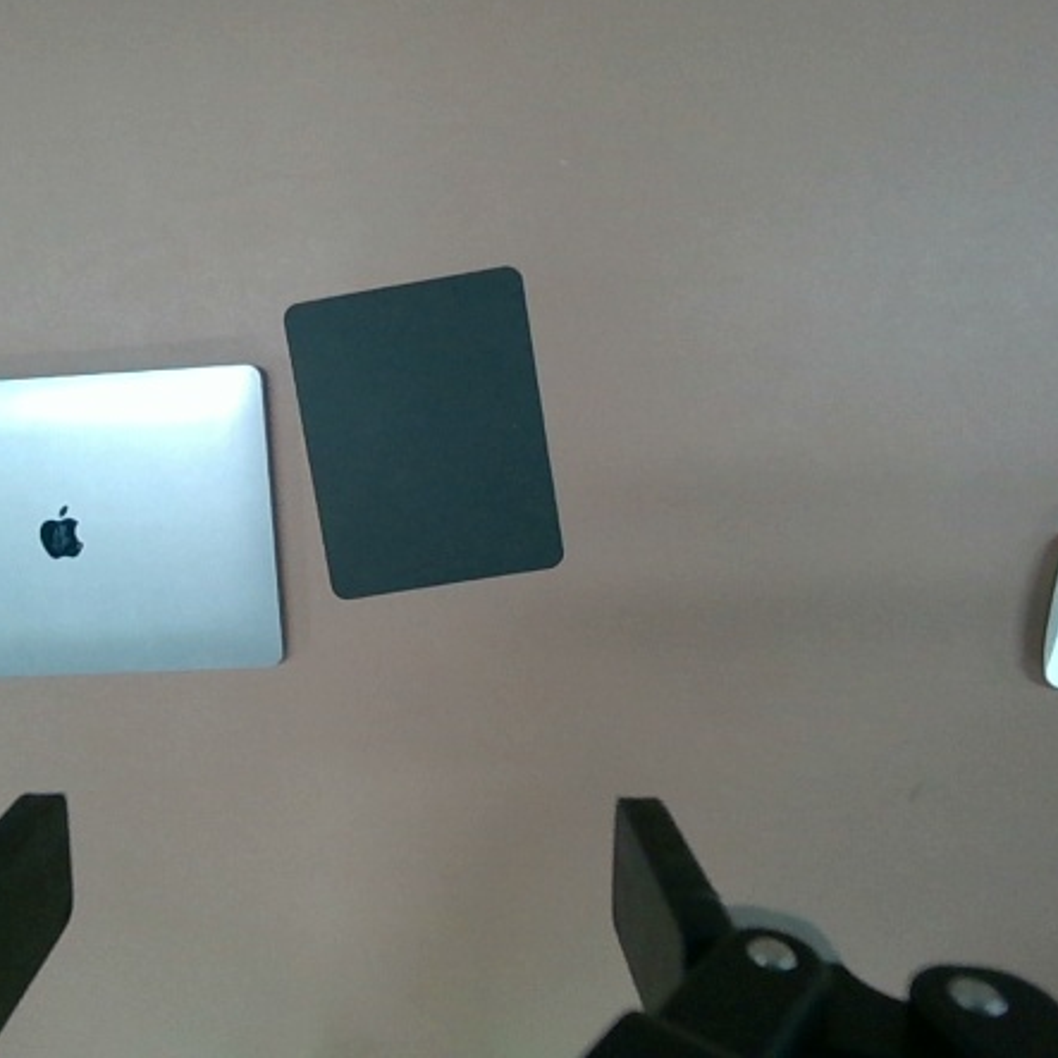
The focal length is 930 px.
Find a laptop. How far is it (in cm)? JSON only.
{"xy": [53, 526], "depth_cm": 64.9}
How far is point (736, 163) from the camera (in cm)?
60.8
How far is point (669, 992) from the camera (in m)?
0.118
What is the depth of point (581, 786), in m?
0.665
